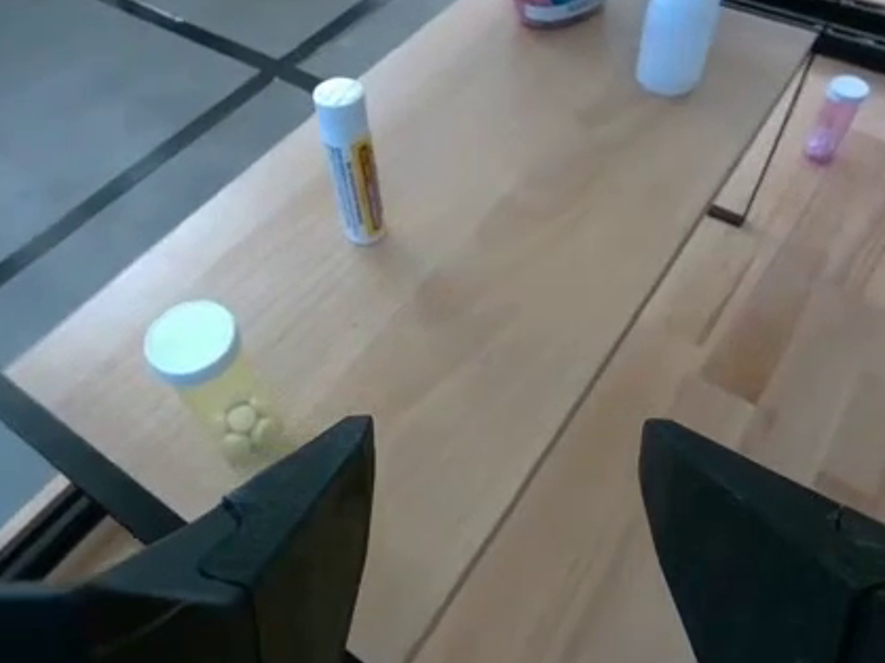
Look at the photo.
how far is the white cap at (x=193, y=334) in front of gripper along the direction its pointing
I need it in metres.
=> The approach-axis offset between the TCP and the white cap at (x=193, y=334) is 0.09 metres.
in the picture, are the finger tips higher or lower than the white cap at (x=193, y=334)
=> In the picture, the finger tips appear lower than the white cap at (x=193, y=334).
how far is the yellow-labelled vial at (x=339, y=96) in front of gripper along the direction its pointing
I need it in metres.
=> The approach-axis offset between the TCP and the yellow-labelled vial at (x=339, y=96) is 0.16 metres.
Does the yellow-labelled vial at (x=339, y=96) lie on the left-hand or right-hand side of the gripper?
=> To grasp the yellow-labelled vial at (x=339, y=96), the jaws have to slide left.
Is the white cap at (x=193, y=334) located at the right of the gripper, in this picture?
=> No
